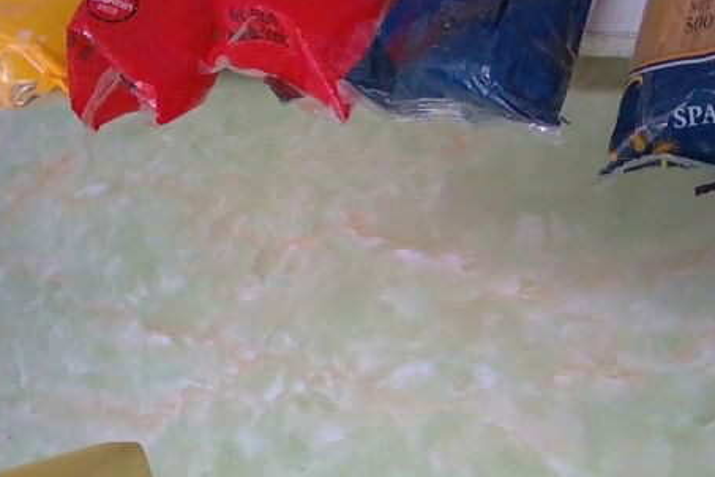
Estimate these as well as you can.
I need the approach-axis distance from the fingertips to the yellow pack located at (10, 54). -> 8.7 inches.
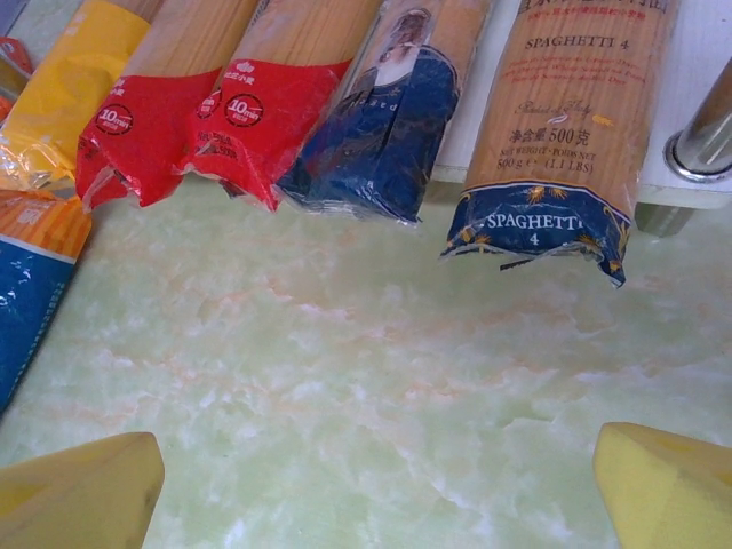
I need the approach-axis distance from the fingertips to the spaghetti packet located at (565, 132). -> 5.2 inches.
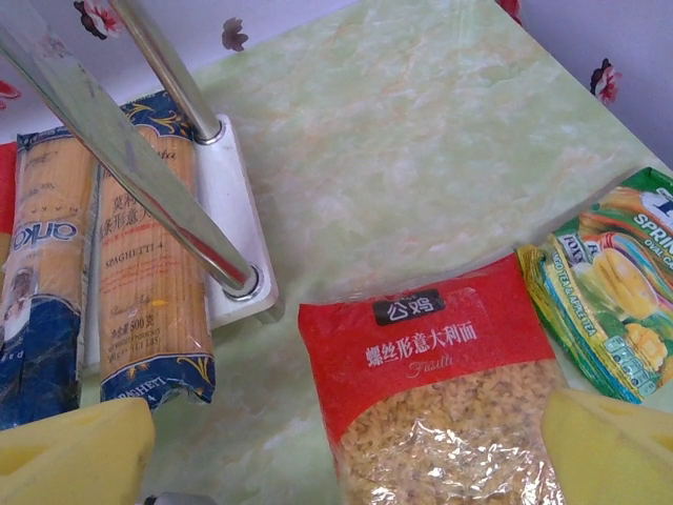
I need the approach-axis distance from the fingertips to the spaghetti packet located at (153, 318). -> 5.9 inches.
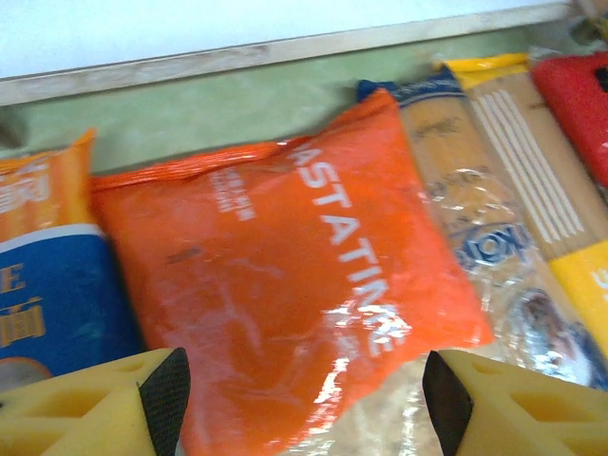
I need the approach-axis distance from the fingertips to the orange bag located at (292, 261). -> 2.8 inches.
